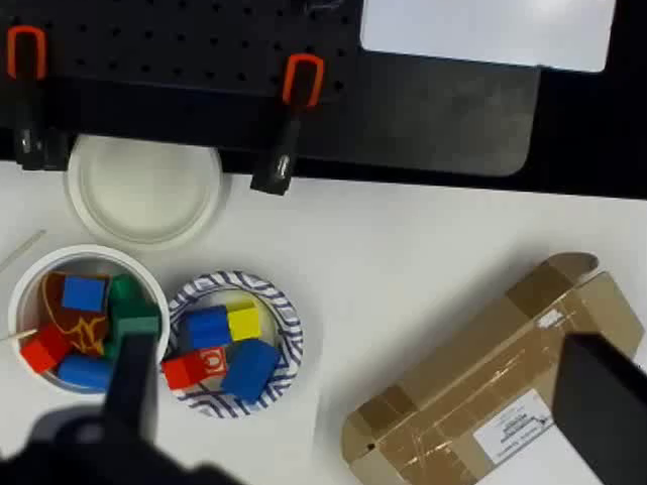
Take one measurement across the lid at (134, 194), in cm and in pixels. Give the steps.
True span ≈ 14.4 cm
Edge pixels: (66, 187), (218, 204)
Apparent span = √((218 - 66)² + (204 - 187)²) = 153 px
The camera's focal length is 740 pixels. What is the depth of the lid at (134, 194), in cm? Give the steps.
Distance from the camera = focal length · true span / apparent span = 740 · 14.4 / 153 = 69.6 cm
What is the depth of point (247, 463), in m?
0.805
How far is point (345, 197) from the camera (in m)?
0.756
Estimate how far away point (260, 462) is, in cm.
80.6
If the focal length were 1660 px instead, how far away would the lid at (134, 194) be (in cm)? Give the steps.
Distance from the camera = focal length · true span / apparent span = 1660 · 14.4 / 153 = 156.2 cm
